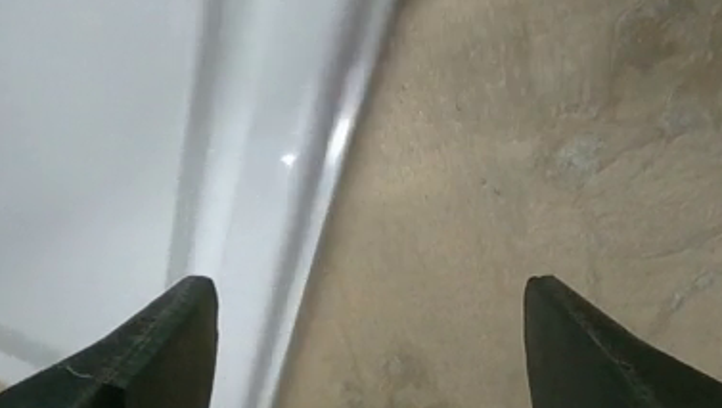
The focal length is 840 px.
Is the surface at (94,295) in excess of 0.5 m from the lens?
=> no
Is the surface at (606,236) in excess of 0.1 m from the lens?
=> yes
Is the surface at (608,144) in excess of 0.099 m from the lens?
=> yes
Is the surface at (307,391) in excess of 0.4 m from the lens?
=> no
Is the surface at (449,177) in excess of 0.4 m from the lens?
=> no
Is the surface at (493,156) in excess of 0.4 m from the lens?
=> no
